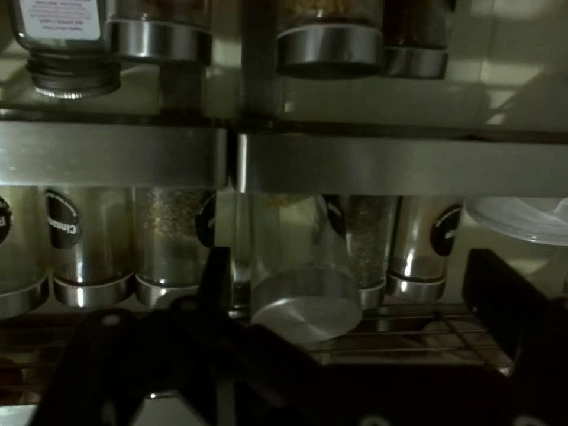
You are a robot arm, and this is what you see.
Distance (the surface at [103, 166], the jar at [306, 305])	4 in
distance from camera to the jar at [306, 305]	7 in
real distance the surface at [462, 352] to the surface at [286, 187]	7 in
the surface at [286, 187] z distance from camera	7 in
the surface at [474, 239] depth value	12 in
